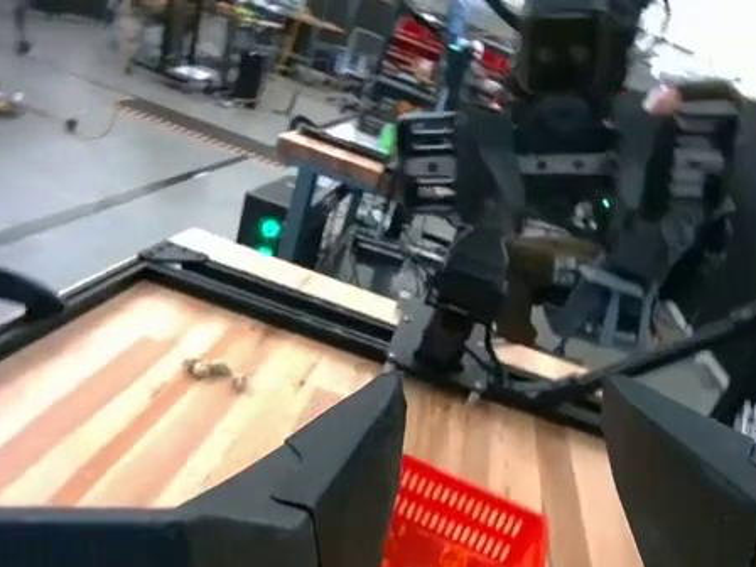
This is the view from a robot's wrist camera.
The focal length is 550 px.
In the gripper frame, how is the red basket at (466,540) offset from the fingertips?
0.2 inches to the left, 10.9 inches down, 10.2 inches forward
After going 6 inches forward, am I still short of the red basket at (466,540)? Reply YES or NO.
YES
